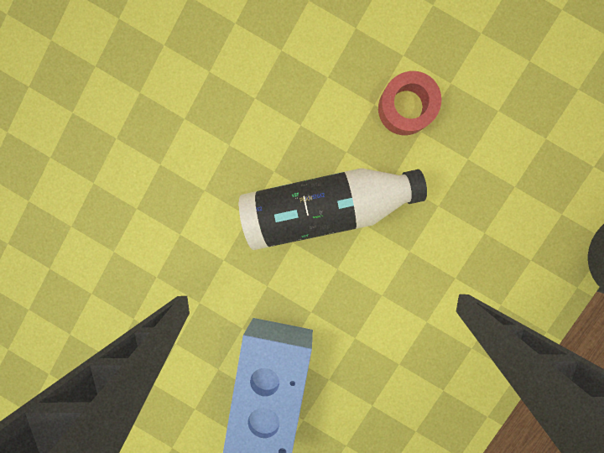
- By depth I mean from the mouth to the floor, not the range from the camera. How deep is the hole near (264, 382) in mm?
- 10 mm
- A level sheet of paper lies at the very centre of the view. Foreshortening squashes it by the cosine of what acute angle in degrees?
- 5°
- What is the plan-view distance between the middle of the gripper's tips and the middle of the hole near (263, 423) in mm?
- 175 mm
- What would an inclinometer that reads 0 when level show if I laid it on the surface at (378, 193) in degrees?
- 24°
